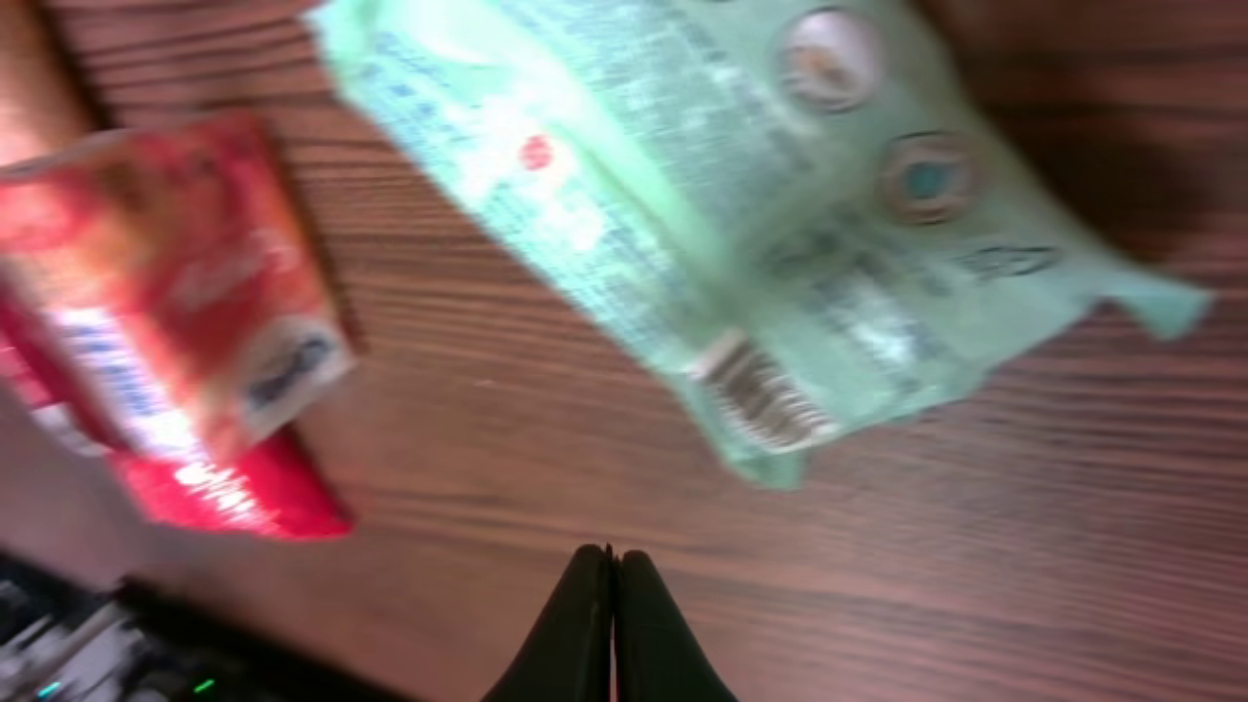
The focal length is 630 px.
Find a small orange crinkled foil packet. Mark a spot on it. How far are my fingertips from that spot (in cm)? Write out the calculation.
Where the fingertips would meet: at (616, 580), depth ≈ 9.5 cm
Small orange crinkled foil packet: at (158, 256), depth ≈ 13.2 cm
Ahead = object depth - fingertip depth = 13.2 - 9.5 = 3.7 cm
Right of the fingertips ≈ -9.7 cm
Down from the fingertips ≈ -5.4 cm
Straight-line distance = √(ahead² + right² + down²) = √(3.7² + (-9.7)² + (-5.4)²) = 11.7 cm
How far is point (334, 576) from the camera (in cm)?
30.1
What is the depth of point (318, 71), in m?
0.137
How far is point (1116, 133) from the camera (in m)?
0.087
